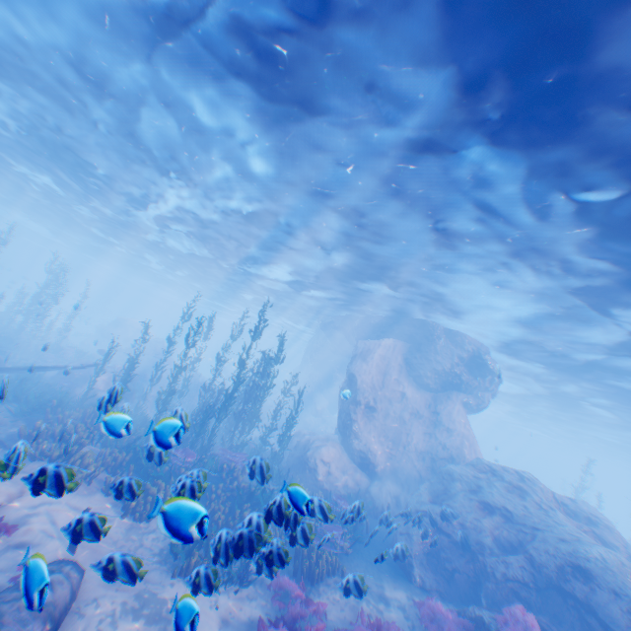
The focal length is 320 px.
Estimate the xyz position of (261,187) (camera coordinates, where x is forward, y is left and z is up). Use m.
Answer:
(13.73, 2.34, 5.56)

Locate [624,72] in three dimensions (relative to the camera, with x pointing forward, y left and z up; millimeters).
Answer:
(5668, -5553, 4366)

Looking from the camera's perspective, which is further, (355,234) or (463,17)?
(355,234)

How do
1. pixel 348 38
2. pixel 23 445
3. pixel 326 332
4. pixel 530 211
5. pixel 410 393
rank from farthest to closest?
1. pixel 326 332
2. pixel 410 393
3. pixel 530 211
4. pixel 348 38
5. pixel 23 445

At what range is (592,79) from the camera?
5.94m

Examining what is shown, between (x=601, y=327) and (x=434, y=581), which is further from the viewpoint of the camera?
(x=601, y=327)

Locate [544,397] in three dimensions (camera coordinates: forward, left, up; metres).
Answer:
(30.05, -21.83, -7.84)

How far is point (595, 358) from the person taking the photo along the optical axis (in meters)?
17.5

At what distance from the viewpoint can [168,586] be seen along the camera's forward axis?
778 cm

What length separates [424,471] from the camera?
1748 cm

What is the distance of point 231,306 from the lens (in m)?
48.7

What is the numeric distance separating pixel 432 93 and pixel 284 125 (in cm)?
457

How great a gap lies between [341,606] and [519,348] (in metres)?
18.0

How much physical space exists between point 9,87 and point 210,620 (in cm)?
2103

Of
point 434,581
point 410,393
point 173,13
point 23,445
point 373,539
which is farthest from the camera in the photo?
point 410,393

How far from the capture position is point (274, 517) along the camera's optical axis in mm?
5195

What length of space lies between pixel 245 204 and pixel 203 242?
31.4ft

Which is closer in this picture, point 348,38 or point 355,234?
point 348,38

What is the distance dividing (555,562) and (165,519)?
1213cm

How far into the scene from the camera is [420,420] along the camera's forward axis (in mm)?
19094

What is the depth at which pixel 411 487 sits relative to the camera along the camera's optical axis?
1683cm

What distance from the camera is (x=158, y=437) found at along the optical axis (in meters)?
4.55

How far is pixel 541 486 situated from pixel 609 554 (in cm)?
449
